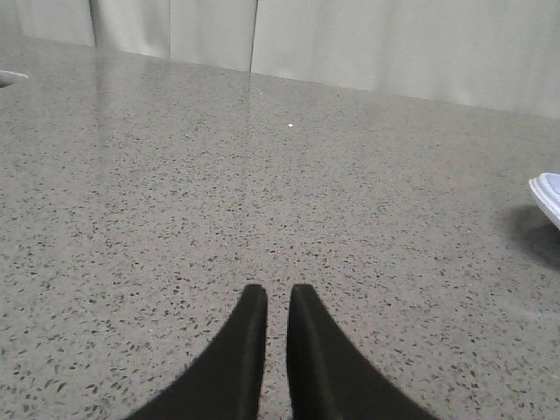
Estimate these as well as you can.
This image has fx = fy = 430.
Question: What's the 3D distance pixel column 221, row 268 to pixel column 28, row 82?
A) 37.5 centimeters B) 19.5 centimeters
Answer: A

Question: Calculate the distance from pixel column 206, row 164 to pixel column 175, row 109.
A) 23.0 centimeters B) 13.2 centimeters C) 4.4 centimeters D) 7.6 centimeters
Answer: B

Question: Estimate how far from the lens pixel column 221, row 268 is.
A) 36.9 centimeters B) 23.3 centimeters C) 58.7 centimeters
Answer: B

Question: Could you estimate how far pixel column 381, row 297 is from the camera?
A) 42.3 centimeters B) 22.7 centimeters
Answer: B

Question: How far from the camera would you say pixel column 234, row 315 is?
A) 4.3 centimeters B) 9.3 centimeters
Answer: B

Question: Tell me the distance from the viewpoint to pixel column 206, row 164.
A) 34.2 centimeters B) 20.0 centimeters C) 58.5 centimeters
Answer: A

